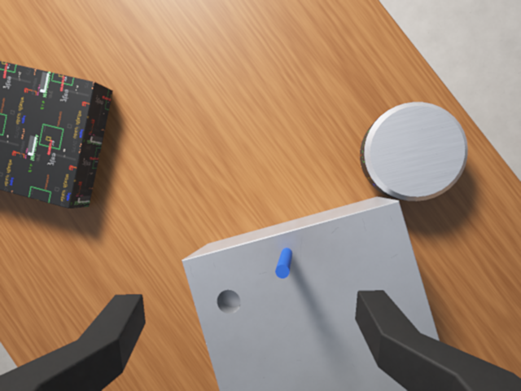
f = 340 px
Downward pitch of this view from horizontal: 82 deg
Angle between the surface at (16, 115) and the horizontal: 0 deg
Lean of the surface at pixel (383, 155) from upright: 90 deg
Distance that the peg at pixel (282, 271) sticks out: 5.5 centimetres
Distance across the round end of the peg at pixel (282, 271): 0.9 centimetres
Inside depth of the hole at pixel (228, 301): 1.4 centimetres
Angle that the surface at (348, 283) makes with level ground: 0 deg
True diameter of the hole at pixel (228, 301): 1.9 centimetres
